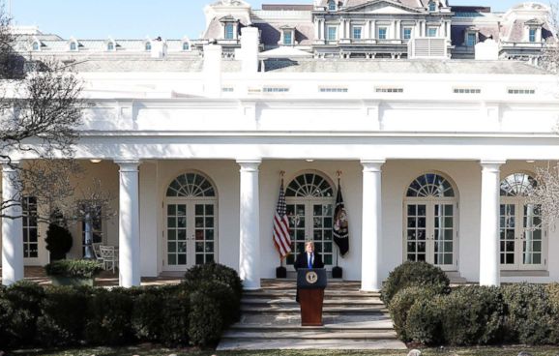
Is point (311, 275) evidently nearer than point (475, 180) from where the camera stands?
Yes

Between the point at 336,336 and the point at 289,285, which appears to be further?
the point at 289,285

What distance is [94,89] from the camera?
30.0 metres

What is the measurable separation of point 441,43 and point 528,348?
2535 centimetres

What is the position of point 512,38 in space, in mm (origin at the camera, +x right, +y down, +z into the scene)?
(21957, -13191, 78363)

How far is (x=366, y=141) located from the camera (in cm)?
2281

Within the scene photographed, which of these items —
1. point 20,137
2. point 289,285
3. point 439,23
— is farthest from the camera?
point 439,23

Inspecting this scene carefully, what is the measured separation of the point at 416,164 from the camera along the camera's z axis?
25648 millimetres

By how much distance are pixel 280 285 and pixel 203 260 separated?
367cm

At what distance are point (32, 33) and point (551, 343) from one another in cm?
5072

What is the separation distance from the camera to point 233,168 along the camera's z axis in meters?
26.0

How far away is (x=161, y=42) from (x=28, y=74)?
51.4 ft

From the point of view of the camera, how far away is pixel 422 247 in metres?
25.9

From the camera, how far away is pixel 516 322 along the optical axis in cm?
1830

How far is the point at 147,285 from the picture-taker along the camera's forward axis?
22939 mm

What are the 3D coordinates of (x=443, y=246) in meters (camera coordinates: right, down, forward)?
(5.15, 2.14, 25.89)

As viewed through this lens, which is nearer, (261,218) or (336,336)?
(336,336)

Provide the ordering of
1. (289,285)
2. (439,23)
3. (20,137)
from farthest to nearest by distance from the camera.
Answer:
(439,23), (289,285), (20,137)

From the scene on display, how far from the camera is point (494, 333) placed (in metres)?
18.4

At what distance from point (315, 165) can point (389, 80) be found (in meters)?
5.27

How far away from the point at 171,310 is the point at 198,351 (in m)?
1.13

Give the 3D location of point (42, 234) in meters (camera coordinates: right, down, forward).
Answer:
(-7.74, 1.87, 27.76)

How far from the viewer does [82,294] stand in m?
18.8
